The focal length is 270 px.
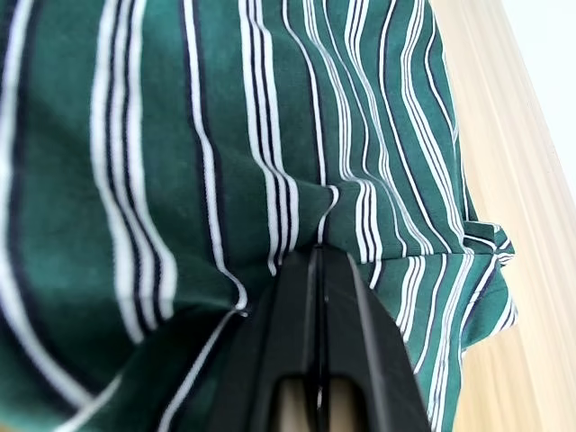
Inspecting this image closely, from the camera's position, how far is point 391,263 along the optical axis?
0.356 ft

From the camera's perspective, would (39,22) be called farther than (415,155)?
No

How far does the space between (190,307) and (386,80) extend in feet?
0.528

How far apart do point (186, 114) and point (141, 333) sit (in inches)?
2.55

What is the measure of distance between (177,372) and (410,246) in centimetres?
9.8

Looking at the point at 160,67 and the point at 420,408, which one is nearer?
the point at 420,408

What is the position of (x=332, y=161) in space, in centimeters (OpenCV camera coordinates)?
(1.5, -2.7, 10.6)

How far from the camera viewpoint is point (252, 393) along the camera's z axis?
0.174ft

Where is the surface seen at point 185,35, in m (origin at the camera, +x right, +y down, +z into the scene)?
(-0.034, -0.062, 0.087)

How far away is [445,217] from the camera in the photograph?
0.503 feet

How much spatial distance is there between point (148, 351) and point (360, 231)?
0.076 meters

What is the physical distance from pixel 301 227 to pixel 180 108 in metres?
0.053

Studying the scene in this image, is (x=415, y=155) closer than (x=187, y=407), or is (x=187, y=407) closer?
(x=187, y=407)

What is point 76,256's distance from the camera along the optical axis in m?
0.064

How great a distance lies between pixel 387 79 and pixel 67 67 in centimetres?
15.2

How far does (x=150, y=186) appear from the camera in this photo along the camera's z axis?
0.079 m

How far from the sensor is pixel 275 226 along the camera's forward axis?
8.6 cm

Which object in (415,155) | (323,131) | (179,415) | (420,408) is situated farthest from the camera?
(415,155)

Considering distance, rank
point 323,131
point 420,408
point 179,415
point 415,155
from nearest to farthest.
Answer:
point 420,408
point 179,415
point 323,131
point 415,155

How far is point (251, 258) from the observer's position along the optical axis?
8.3 centimetres

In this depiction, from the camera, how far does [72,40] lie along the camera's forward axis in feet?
0.237

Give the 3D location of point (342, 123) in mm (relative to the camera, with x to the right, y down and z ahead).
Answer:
(20, -45, 114)

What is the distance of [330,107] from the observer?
4.34 inches
